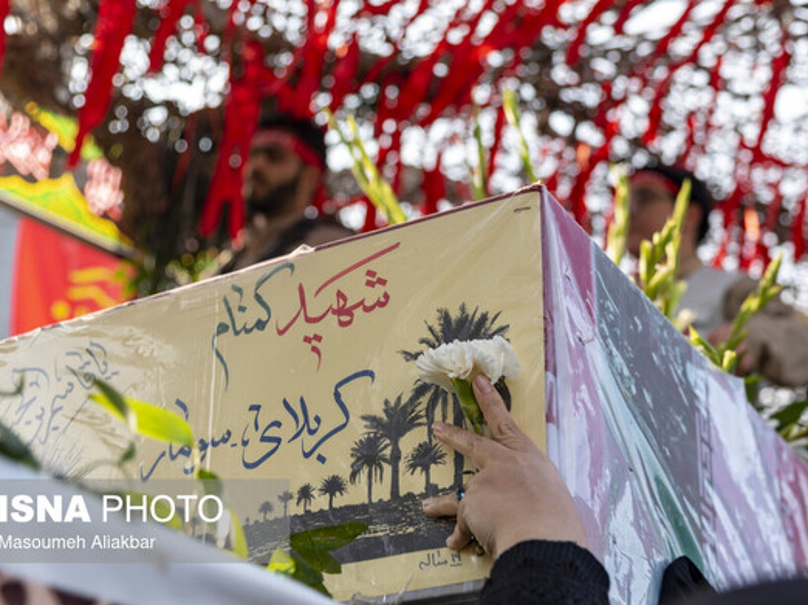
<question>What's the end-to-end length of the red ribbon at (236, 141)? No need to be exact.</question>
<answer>0.4 m</answer>
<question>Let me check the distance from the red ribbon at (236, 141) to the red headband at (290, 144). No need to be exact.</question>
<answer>0.2 m</answer>
